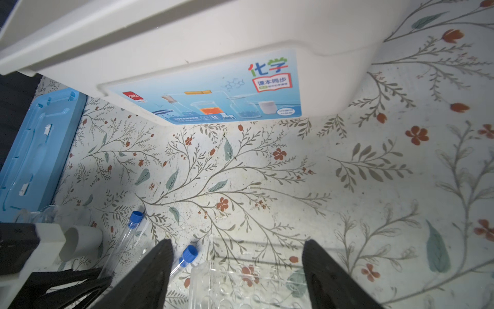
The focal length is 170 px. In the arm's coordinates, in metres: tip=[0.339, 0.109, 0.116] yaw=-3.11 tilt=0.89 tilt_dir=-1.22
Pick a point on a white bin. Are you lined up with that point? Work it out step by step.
White bin: at (240, 40)
Where the gripper would land if lowered straight down: (271, 235)
Gap right in the image ≈ 0.015 m, after correcting for the viewing angle (in raw pixels, the point is left of the landing spot)
Gap up in the image ≈ 0.104 m
Image right, in the arm's axes = (cos(yaw), sin(yaw)) = (cos(-3.11), sin(-3.11)) = (-1.000, -0.032)
Image up, in the arm's axes = (-sin(yaw), cos(yaw)) = (0.032, -1.000)
Move = gap right × image right + gap up × image up = 0.015 × (-1.000, -0.032) + 0.104 × (0.032, -1.000) = (-0.012, -0.104) m
Goal = tip + move = (0.339, 0.109) + (-0.012, -0.104) = (0.327, 0.005) m
Length of the move = √((-0.012)² + (-0.104)²) = 0.105 m
Lined up (within 0.02 m)? 0.105 ≥ 0.02, so no
